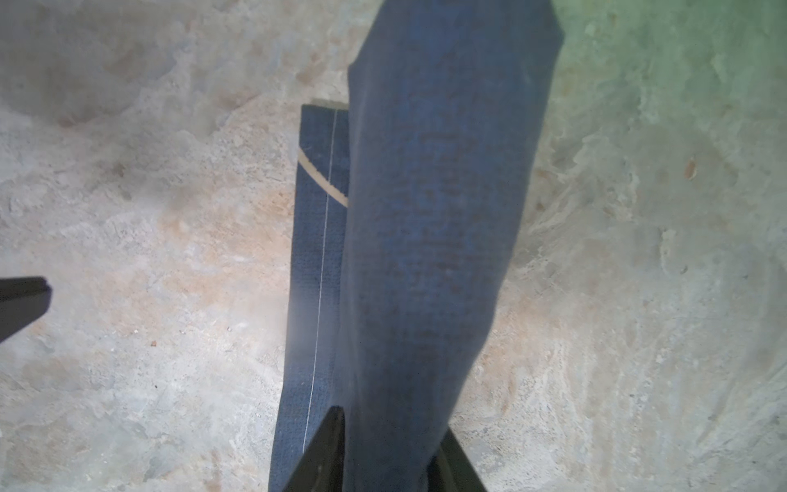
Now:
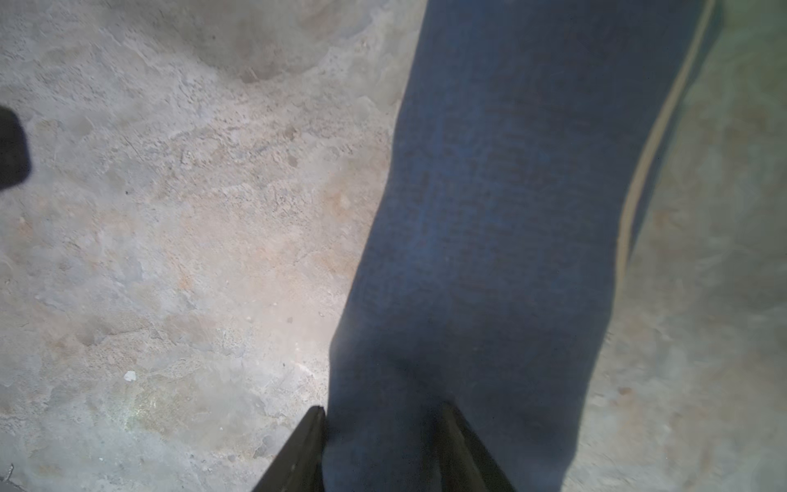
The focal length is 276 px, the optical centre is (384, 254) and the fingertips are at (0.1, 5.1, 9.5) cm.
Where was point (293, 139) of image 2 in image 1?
[122, 175]
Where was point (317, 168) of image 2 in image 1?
[152, 199]
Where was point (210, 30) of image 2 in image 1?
[16, 80]
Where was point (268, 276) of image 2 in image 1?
[124, 306]
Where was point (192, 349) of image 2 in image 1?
[58, 391]
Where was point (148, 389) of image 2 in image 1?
[18, 442]
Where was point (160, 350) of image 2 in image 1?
[24, 400]
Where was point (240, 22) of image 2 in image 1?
[46, 69]
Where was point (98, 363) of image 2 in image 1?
out of view
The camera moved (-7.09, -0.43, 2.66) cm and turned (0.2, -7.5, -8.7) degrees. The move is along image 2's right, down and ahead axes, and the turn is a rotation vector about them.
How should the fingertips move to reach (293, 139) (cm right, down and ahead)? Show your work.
Same point in image 1: (122, 175)
Lens distortion: small
Corrected for the turn = (122, 175) rotated by (-0.2, 7.5, 8.7) degrees = (196, 152)
Disparity in x = 196 - 293 = -97 px
Pixels from centre = 196 - 384 = -188 px
Depth = (focal length × move right - pixels from centre × move ahead) / disparity = (276 × (-7.09) - (-188) × 2.66) / (-97) = (-1956.84 - (-500.08)) / (-97) = -1456.76 / (-97) = 15.0 cm
Right of the camera ≈ -5.0 cm
Down from the camera ≈ -5.9 cm
From the fingertips = (right, down, depth) - fingertips = (-5.0, -5.9, 15.0) - (0.1, 5.1, 9.5) = (-5.1, -11.0, 5.5) cm
Between the fingers? no
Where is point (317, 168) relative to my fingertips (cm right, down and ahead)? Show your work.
Same point in image 1: (152, 199)
Lens distortion: small
Corrected for the turn = (152, 199) rotated by (-0.2, 7.5, 8.7) degrees = (217, 176)
Disparity in x = 217 - 317 = -100 px
Pixels from centre = 217 - 384 = -167 px
Depth = (focal length × move right - pixels from centre × move ahead) / disparity = (276 × (-7.09) - (-167) × 2.66) / (-100) = (-1956.84 - (-444.22)) / (-100) = -1512.62 / (-100) = 15.1 cm
Right of the camera ≈ -3.7 cm
Down from the camera ≈ -4.4 cm
From the fingertips = (right, down, depth) - fingertips = (-3.7, -4.4, 15.1) - (0.1, 5.1, 9.5) = (-3.8, -9.5, 5.6) cm
Between the fingers? no
